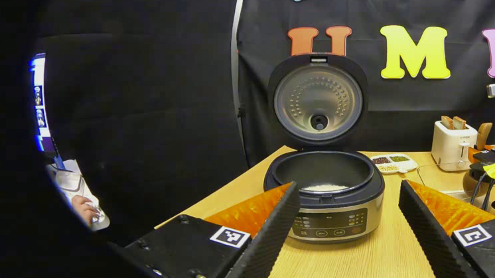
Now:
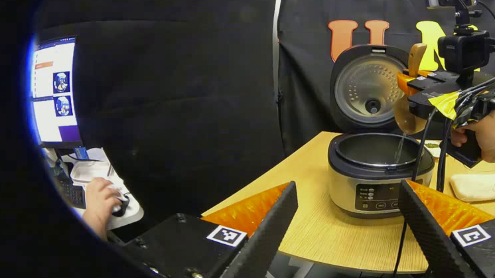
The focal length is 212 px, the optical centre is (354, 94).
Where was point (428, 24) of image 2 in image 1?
[393, 28]
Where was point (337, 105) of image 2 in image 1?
[280, 121]
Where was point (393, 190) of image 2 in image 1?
[331, 219]
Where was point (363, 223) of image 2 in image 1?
[311, 248]
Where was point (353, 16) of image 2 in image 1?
[314, 23]
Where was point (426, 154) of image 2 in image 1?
[376, 176]
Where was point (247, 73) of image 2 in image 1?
[205, 85]
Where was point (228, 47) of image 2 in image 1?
[186, 59]
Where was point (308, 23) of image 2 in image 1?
[268, 32]
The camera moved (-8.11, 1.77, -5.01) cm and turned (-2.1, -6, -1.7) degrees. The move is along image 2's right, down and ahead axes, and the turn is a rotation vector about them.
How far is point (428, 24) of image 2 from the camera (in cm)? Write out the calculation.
In image 1: (393, 28)
Lens distortion: too large to triangulate
Depth ≈ 96.0 cm
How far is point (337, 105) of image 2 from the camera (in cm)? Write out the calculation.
In image 1: (280, 121)
Lens distortion: too large to triangulate
Depth ≈ 52.0 cm
